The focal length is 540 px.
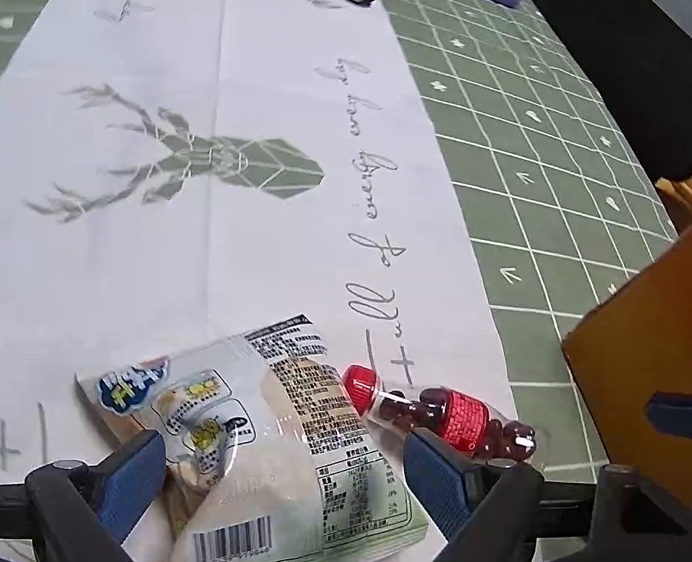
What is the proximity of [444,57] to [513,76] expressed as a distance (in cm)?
8.3

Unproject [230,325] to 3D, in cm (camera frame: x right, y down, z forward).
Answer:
(-5.0, 1.9, 23.2)

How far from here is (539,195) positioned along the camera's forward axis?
0.380 meters

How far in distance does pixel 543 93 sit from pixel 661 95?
0.234 meters

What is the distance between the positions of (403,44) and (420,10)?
0.101 m

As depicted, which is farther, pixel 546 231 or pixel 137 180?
pixel 546 231

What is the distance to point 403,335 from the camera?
26.2cm

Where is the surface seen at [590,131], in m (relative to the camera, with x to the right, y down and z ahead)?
(0.246, -0.149, 0.487)

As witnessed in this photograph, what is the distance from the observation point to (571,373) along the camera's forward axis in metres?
0.292

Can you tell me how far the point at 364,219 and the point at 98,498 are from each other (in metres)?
0.228

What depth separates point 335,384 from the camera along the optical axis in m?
0.190

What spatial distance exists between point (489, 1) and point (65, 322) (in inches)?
25.04

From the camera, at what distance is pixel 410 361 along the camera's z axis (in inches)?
10.03

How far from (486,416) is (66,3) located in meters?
0.397

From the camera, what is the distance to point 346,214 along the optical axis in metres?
0.295

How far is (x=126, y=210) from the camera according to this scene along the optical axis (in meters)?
0.247

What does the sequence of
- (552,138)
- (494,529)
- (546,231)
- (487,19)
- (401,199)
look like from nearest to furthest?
(494,529)
(401,199)
(546,231)
(552,138)
(487,19)

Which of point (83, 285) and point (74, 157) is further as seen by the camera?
point (74, 157)

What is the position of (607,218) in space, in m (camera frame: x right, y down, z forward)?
(0.214, -0.052, 0.402)

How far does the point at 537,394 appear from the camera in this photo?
0.896ft

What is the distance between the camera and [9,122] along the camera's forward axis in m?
0.253

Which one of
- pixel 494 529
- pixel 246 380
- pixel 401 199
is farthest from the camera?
pixel 401 199

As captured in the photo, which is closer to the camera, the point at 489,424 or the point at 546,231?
the point at 489,424
